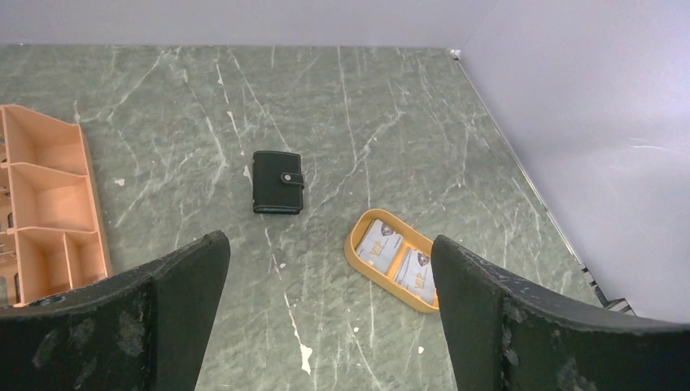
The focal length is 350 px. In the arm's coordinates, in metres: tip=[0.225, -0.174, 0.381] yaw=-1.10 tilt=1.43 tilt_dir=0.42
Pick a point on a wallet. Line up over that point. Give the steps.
Wallet: pixel (277, 166)
Where the gripper would land: (240, 349)
Gap right in the picture: about 0.012 m
Gap up in the picture: about 0.272 m
Picture right, in the arm's axes = (cos(yaw), sin(yaw)) = (cos(-1.10), sin(-1.10)) = (0.454, -0.891)
Picture up, in the arm's axes = (-sin(yaw), cos(yaw)) = (0.891, 0.454)
Move = gap right * picture right + gap up * picture up = 0.012 * (0.454, -0.891) + 0.272 * (0.891, 0.454) = (0.248, 0.113) m
Target = tip + move = (0.225, -0.174) + (0.248, 0.113) = (0.473, -0.061) m
Length of the move = sqrt(0.248^2 + 0.113^2) = 0.273 m
Lined up before the move (within 0.02 m)? 0.273 >= 0.02, so no
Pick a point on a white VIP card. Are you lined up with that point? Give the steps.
White VIP card: pixel (379, 246)
Where the gripper would land: (240, 349)
Gap right in the picture: about 0.191 m
Gap up in the picture: about 0.163 m
Picture right, in the arm's axes = (cos(yaw), sin(yaw)) = (cos(-1.10), sin(-1.10)) = (0.454, -0.891)
Picture up, in the arm's axes = (-sin(yaw), cos(yaw)) = (0.891, 0.454)
Move = gap right * picture right + gap up * picture up = 0.191 * (0.454, -0.891) + 0.163 * (0.891, 0.454) = (0.232, -0.096) m
Target = tip + move = (0.225, -0.174) + (0.232, -0.096) = (0.457, -0.270) m
Length of the move = sqrt(0.232^2 + (-0.096)^2) = 0.251 m
Lined up (within 0.02 m)? 0.251 >= 0.02, so no
